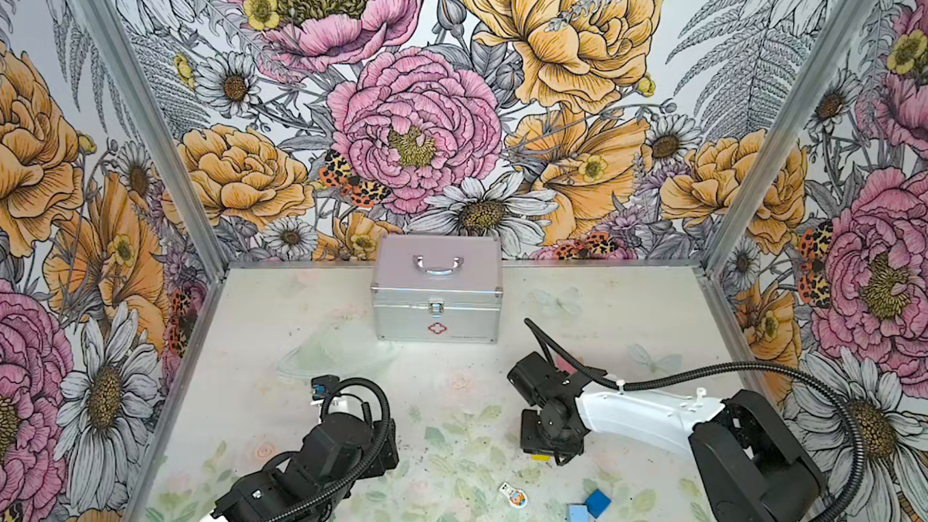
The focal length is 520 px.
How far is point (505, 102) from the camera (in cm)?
97.4
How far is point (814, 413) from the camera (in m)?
0.95
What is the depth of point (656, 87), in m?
0.95
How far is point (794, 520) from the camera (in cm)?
48.6
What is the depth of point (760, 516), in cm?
47.1
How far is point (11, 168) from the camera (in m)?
0.68
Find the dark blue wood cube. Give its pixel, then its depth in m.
(596, 502), 0.856 m
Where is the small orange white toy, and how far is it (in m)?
(517, 498), 0.869 m
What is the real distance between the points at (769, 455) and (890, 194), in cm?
54.5
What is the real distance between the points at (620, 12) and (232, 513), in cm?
92.4
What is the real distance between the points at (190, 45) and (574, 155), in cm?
73.2
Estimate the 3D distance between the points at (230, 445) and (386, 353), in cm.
33.7
